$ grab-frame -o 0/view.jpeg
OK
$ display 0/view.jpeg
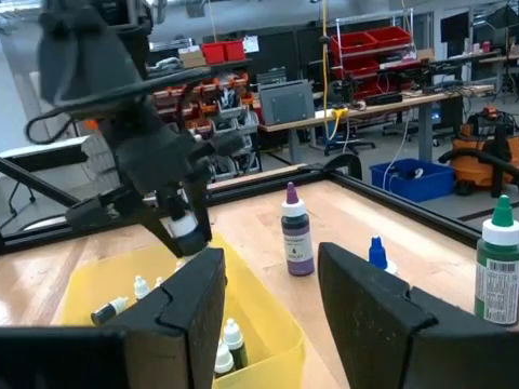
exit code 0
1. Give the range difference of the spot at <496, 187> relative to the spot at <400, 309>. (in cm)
About 246.6 cm.
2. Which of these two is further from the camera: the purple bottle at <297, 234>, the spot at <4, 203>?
I'd go with the spot at <4, 203>.
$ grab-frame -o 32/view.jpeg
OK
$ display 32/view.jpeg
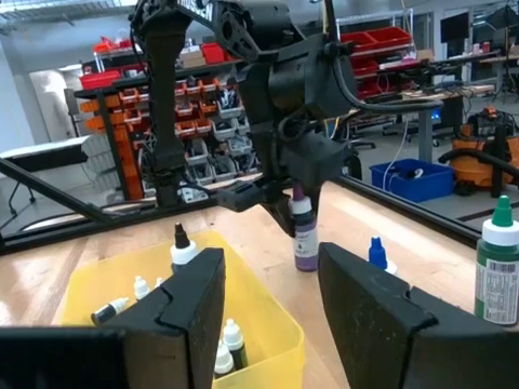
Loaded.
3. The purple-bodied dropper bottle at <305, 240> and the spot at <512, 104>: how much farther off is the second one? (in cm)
My estimate is 412.2 cm.
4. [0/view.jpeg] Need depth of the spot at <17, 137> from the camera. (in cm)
The depth is 395.5 cm.
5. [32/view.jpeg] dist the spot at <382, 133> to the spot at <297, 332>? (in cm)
My estimate is 446.4 cm.
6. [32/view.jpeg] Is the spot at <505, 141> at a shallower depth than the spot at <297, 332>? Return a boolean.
false
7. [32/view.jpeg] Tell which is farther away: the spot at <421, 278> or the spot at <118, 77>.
The spot at <118, 77> is deeper.
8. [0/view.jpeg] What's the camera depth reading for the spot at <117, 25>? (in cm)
Maybe 27.8 cm.
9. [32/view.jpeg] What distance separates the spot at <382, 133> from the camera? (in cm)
438.8 cm from the camera.
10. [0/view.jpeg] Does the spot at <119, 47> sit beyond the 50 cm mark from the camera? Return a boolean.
false
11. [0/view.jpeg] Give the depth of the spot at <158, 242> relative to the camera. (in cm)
The spot at <158, 242> sits about 60.8 cm away.
